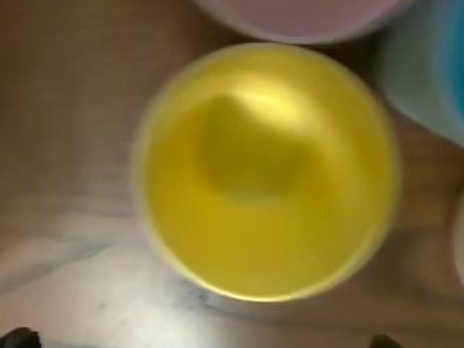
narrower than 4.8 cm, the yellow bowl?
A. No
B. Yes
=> A
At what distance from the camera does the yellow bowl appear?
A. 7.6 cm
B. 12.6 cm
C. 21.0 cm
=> C
